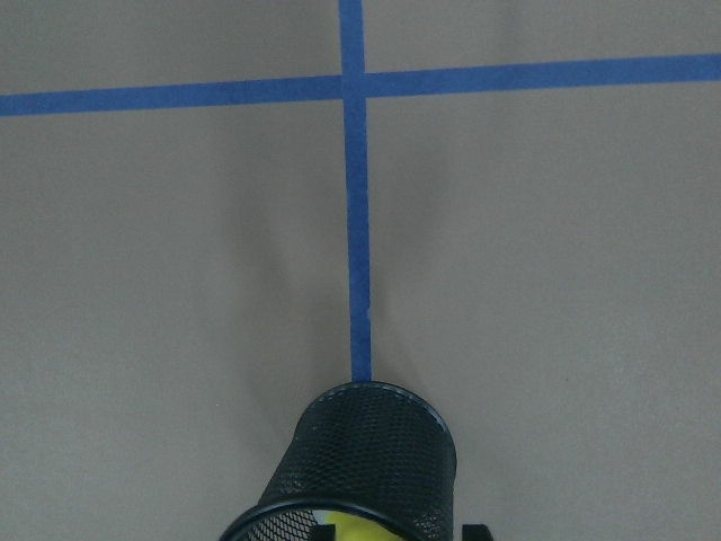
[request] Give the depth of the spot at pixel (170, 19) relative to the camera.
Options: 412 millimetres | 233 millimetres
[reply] 233 millimetres
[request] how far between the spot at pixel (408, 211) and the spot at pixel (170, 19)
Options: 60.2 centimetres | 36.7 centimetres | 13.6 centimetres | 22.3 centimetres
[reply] 13.6 centimetres
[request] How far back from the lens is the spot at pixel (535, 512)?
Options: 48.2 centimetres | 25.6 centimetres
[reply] 25.6 centimetres
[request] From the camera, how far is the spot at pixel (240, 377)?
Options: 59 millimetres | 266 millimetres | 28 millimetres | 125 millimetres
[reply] 266 millimetres
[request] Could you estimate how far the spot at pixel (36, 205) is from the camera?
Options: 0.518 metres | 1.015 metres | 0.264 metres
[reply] 0.264 metres
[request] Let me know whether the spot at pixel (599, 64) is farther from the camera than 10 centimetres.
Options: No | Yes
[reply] Yes
